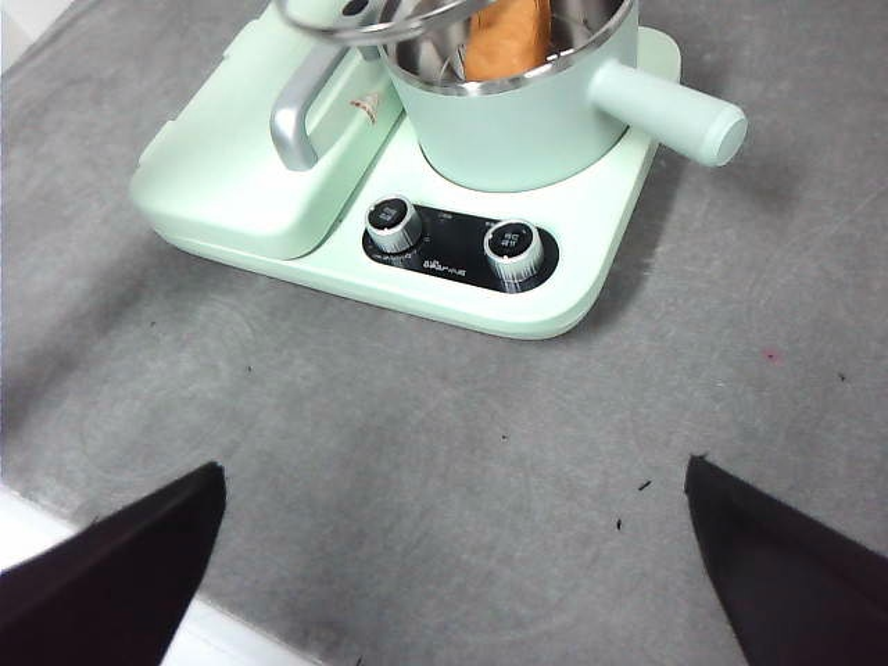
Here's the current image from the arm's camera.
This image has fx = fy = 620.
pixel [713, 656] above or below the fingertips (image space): below
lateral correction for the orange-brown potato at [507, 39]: right
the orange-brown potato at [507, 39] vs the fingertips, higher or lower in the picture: higher
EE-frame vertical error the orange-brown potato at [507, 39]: up: 9.8 centimeters
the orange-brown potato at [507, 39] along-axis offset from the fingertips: 29.7 centimeters
